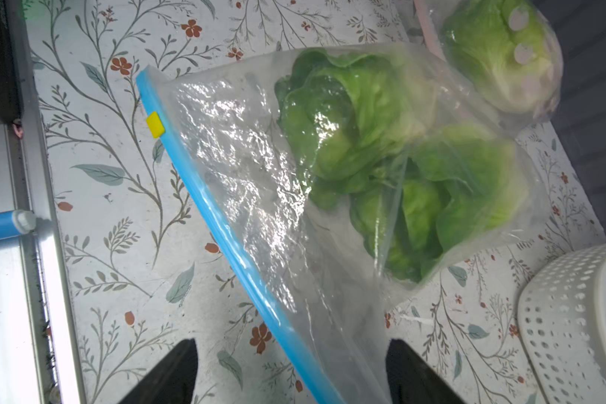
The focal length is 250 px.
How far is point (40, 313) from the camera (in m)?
0.161
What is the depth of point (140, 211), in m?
0.194
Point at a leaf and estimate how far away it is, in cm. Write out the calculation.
Location: (228, 362)
Endpoints: (219, 351), (242, 380)
Size in pixels = √((242 − 219)² + (380 − 351)²) = 37 px
Physical size ≈ 2.7 cm
Distance from the camera = focal length × physical size ÷ size in pixels = 250 × 2.7 ÷ 37 = 18.2 cm
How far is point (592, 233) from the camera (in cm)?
40.6
